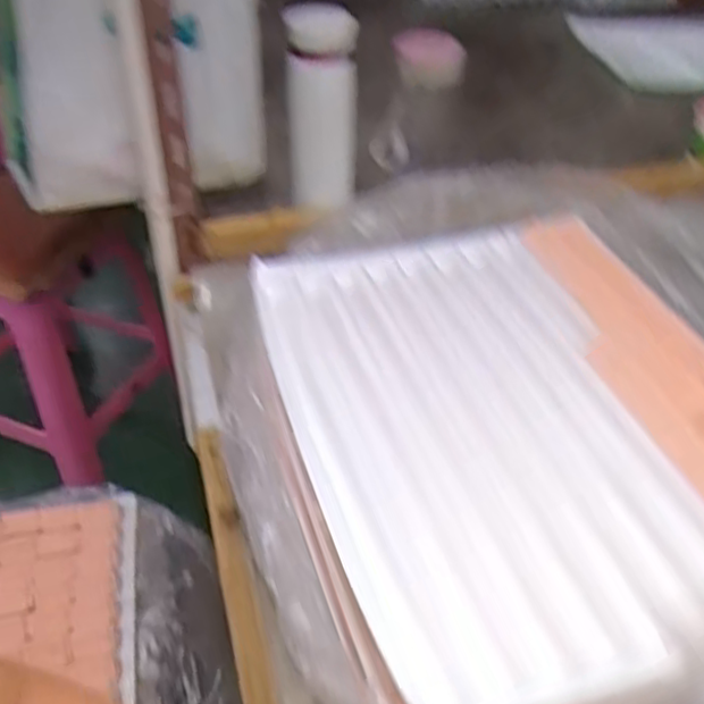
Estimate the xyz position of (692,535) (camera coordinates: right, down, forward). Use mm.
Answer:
(358, 193, 793)

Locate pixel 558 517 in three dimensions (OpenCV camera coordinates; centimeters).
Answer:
(21.4, 17.1, 78.2)

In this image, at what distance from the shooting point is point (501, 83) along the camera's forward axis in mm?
1355

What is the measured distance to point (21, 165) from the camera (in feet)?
2.477

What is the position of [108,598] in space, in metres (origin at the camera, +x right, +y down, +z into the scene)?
(-0.229, 0.232, 0.710)

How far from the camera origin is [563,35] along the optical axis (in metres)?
1.377

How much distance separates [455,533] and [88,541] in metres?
0.370

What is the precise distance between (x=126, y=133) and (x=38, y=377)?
0.716 metres

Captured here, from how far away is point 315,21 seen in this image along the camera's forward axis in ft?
2.480

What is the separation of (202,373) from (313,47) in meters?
0.364

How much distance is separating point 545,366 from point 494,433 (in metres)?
0.084

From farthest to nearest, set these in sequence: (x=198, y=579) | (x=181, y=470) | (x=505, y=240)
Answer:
(x=181, y=470) → (x=198, y=579) → (x=505, y=240)

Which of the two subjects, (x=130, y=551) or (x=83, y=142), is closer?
(x=130, y=551)

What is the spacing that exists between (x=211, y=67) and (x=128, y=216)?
1.695 ft

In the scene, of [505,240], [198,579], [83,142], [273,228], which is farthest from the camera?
[83,142]

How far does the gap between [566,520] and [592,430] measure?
98mm

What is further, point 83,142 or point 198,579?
point 83,142

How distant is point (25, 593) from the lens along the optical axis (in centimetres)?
72.5

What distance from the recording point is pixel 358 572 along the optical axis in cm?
76.6

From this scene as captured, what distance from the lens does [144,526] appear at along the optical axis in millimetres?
821

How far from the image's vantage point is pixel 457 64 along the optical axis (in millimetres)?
801

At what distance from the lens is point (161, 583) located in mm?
752

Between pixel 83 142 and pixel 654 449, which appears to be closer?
pixel 654 449
